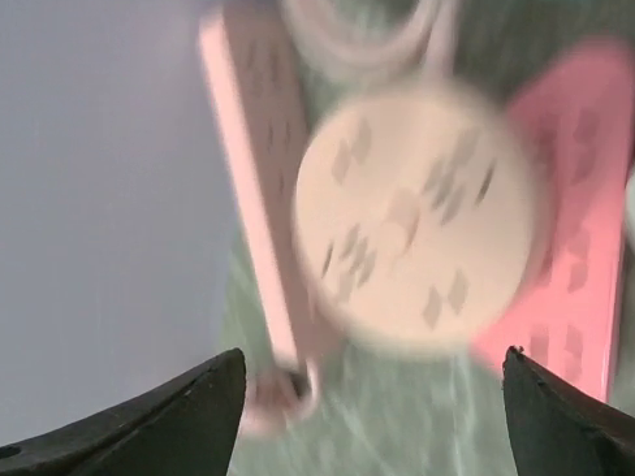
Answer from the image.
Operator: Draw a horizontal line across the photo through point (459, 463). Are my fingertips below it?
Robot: No.
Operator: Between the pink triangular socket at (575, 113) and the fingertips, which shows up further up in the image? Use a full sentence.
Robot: The pink triangular socket at (575, 113) is further up in the image.
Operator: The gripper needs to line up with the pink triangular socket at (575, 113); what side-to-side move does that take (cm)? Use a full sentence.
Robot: Laterally, the pink triangular socket at (575, 113) lies away from the gripper tips by 6.9 cm to the right.
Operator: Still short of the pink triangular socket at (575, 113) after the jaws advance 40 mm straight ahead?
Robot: Yes
